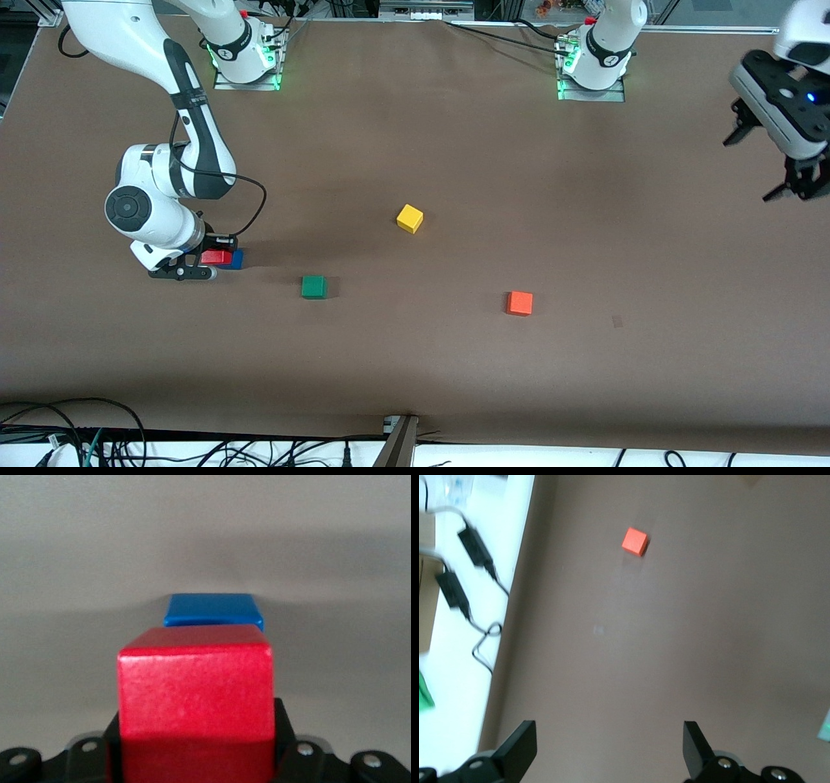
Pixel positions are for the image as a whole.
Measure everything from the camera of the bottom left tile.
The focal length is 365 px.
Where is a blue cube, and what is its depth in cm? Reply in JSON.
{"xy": [212, 610], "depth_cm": 18.6}
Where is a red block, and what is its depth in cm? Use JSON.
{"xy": [195, 719], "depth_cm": 11.8}
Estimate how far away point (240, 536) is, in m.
0.212
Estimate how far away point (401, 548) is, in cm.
22.1
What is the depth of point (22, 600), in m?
0.210
